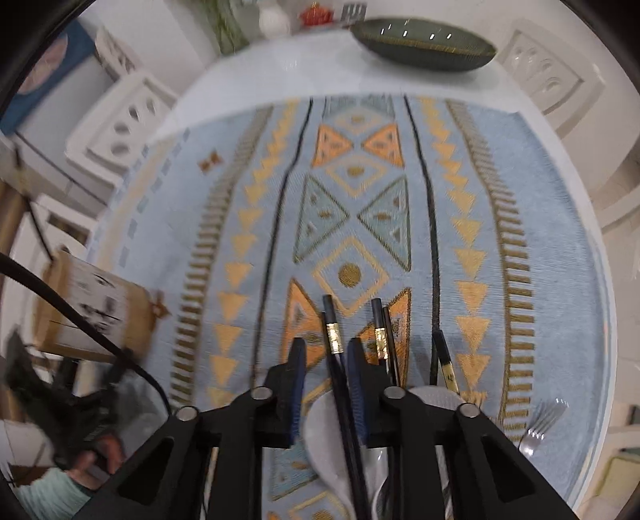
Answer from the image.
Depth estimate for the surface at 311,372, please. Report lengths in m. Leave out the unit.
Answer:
0.174
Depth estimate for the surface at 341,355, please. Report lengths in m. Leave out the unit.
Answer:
0.162
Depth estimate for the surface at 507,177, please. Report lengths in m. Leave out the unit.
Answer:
0.187
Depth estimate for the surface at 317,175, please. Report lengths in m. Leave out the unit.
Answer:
0.225
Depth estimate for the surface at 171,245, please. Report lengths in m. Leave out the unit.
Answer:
0.242
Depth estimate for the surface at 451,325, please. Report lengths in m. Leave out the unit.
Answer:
0.161
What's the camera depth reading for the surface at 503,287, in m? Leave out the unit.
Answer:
0.158
